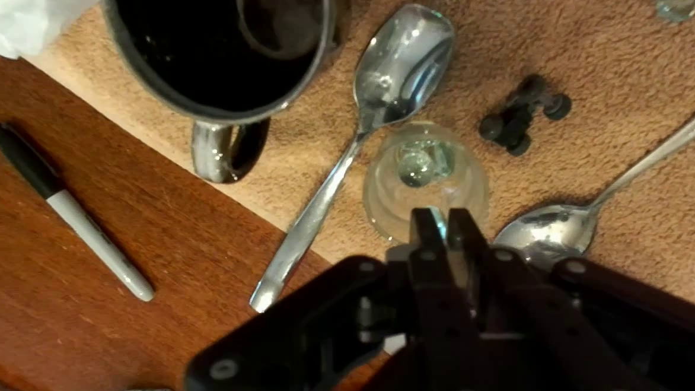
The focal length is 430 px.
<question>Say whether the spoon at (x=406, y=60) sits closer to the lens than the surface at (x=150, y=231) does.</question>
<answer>Yes.</answer>
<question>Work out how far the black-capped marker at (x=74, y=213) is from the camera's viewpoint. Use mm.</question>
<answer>273</answer>
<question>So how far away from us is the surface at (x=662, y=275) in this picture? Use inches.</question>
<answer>9.4</answer>
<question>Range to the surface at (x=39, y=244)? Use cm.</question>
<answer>29.4</answer>
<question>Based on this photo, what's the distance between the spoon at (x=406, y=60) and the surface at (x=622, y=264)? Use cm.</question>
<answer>16.8</answer>
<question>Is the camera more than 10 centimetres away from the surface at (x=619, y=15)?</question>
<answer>Yes.</answer>
